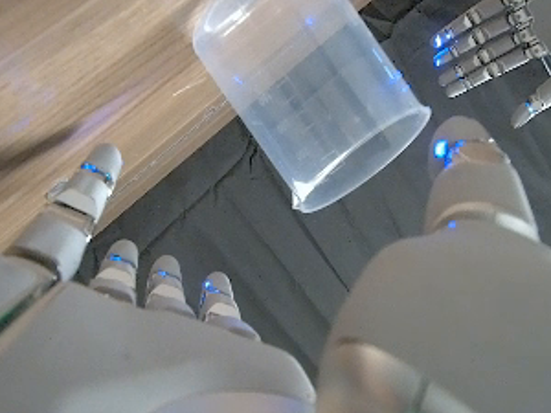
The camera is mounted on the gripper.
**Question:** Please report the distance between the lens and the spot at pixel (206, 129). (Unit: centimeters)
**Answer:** 56.8 cm

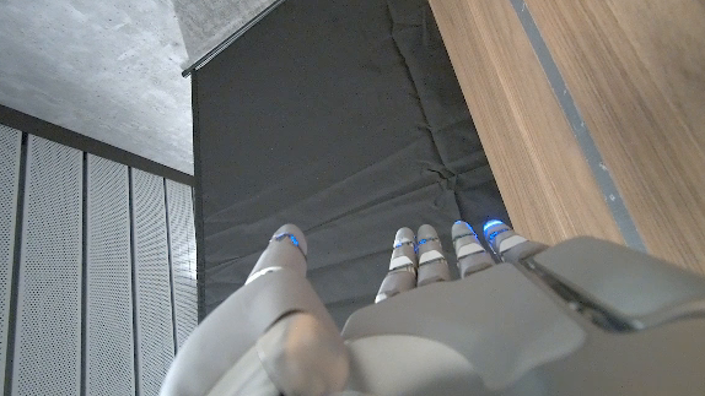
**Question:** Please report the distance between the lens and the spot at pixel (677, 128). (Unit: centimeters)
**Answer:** 14.4 cm

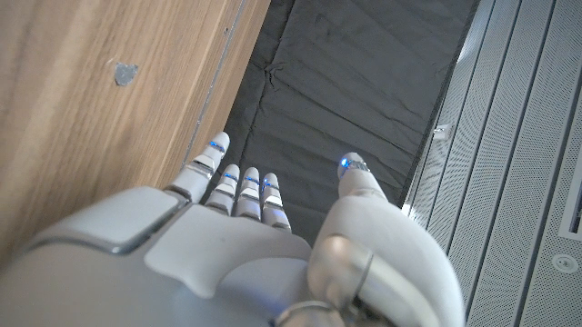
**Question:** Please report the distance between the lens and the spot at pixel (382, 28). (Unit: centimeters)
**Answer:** 84.2 cm

